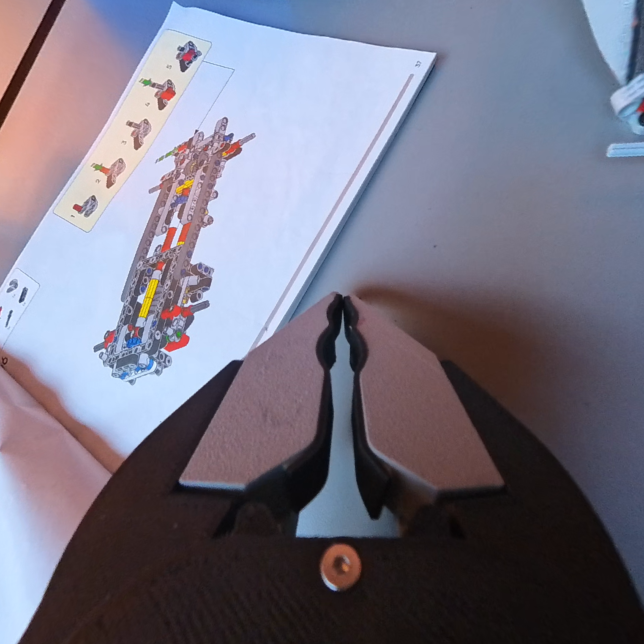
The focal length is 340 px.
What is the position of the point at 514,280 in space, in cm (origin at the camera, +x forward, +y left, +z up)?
(13.4, -7.9, 1.7)

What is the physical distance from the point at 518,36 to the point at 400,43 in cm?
5.8

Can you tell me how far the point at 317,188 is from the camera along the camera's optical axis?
0.174 m

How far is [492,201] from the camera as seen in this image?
0.146m

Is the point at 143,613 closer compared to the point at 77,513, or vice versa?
the point at 143,613

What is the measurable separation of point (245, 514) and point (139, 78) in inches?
11.55

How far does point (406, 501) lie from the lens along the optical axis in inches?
2.60

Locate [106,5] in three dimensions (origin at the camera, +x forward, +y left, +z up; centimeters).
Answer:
(29.1, 17.0, 25.2)

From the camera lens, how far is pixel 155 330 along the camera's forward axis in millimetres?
185

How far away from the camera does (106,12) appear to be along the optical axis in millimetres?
288

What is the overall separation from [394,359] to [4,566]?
6.98 inches

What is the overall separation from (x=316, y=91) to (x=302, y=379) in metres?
0.176

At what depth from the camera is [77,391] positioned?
0.626 feet

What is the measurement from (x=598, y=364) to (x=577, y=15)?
16.3 centimetres

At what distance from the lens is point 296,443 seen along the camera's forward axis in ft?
0.238

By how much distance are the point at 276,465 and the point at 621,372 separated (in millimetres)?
126

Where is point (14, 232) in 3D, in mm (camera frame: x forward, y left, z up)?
(250, 209, 61)

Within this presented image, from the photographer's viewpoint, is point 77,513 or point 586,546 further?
point 77,513

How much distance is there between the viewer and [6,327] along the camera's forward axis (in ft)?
0.733

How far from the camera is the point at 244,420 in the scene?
79 mm
